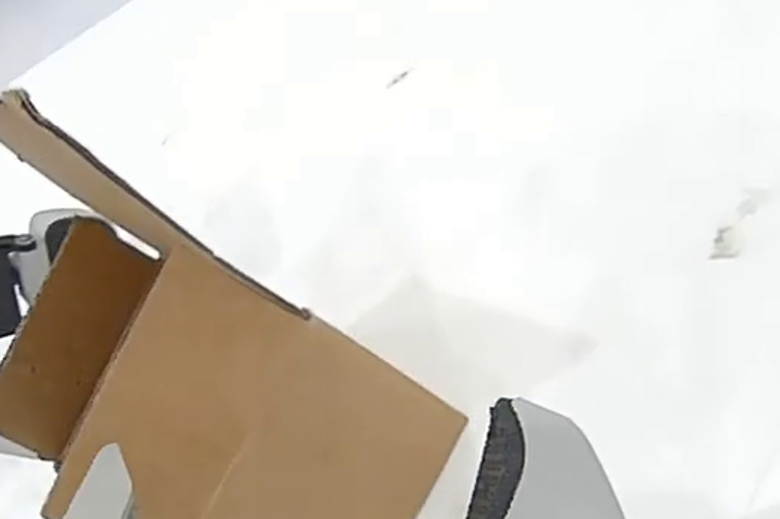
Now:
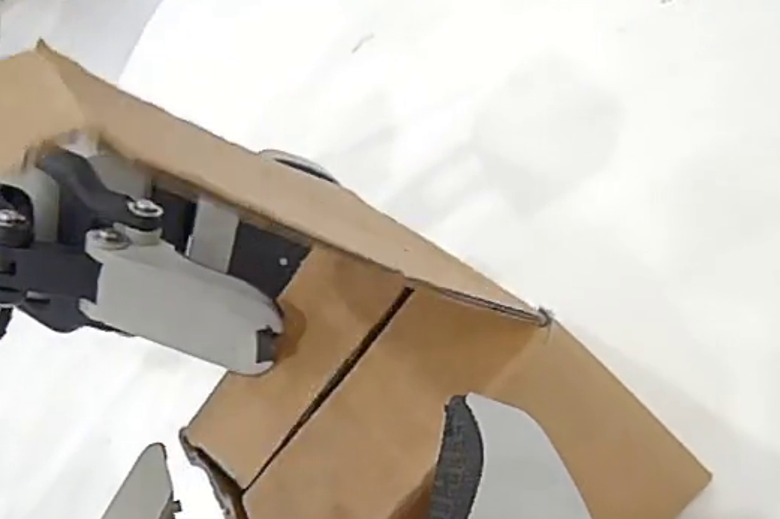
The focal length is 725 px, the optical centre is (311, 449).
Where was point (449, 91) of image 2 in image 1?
[245, 171]
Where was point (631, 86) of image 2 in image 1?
[377, 153]
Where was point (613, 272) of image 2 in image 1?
[383, 305]
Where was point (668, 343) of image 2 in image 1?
[428, 354]
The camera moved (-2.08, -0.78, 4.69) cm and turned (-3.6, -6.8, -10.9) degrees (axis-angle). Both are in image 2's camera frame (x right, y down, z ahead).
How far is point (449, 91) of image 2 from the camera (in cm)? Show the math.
Same point in image 1: (245, 171)
Lens distortion: too large to triangulate
Estimated depth ≈ 29.2 cm
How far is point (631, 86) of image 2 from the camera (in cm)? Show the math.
Same point in image 1: (377, 153)
Lens distortion: too large to triangulate
Estimated depth ≈ 22.3 cm
